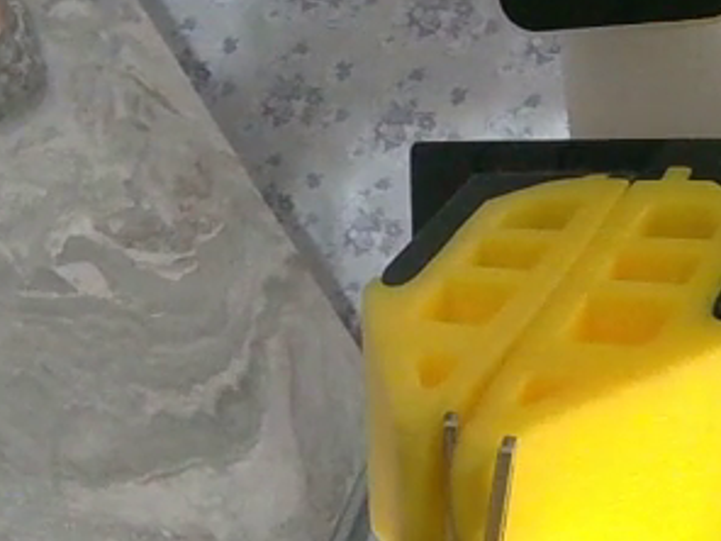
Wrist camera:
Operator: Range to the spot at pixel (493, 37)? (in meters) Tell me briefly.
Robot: 0.687 m or so.
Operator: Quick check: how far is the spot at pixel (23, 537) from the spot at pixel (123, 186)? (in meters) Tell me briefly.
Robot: Estimated: 0.228 m.
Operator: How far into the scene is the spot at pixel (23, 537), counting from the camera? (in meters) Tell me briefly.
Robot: 0.372 m, roughly.
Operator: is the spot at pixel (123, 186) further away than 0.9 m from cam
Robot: No.
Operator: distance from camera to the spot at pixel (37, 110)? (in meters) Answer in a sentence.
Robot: The camera is 0.511 m from the spot at pixel (37, 110).
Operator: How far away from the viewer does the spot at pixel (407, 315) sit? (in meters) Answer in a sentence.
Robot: The depth is 0.115 m.
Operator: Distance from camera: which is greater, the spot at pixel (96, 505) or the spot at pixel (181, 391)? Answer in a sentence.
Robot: The spot at pixel (181, 391) is further away.
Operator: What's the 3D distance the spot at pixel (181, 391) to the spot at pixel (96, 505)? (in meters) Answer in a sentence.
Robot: I get 0.099 m.
